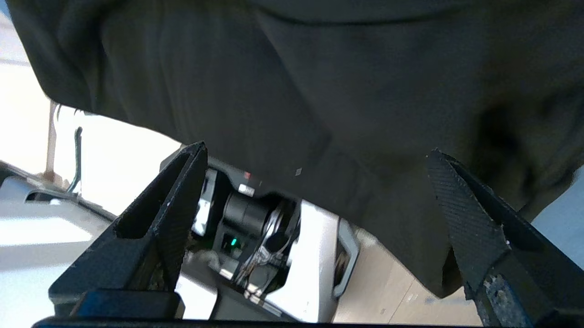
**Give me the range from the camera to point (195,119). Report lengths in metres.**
0.300 m.

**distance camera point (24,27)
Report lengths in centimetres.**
29.9 cm.

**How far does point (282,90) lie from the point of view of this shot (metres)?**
0.240 m.

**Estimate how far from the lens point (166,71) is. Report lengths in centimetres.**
29.2 cm.

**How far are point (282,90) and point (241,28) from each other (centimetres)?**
6.3 cm.

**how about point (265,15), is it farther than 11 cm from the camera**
Yes.

